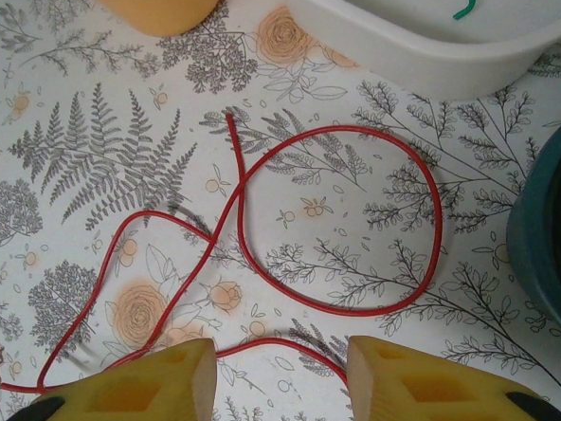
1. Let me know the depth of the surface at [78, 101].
0.265 m
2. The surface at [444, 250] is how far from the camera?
0.183 m
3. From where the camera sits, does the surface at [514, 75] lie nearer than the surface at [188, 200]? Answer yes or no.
Yes
